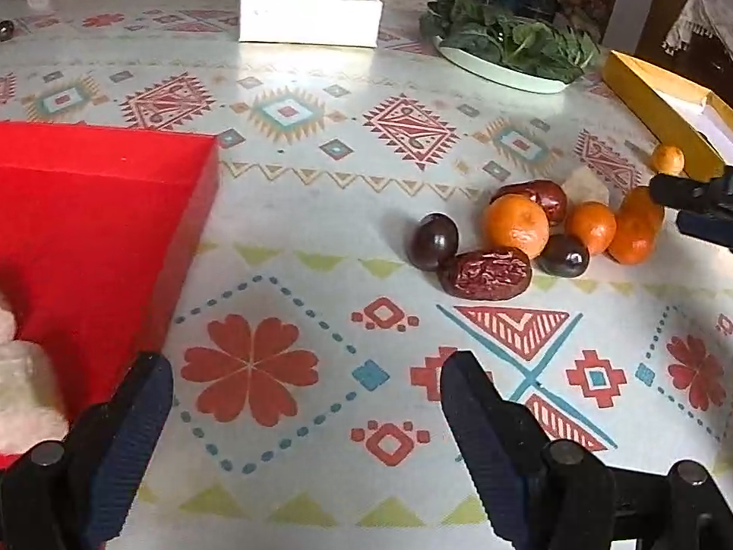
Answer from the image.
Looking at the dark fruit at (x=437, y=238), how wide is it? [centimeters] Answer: I'd say 2.3 centimeters.
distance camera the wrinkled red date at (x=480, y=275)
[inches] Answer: Roughly 8.0 inches from the viewpoint.
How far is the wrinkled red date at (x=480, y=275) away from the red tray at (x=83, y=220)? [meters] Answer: The distance is about 0.202 meters.
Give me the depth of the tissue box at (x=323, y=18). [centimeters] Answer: It's 41.9 centimeters away.
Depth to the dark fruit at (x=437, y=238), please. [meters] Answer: Looks like 0.218 meters.
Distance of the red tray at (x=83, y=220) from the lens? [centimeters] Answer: 22.9 centimeters or so.
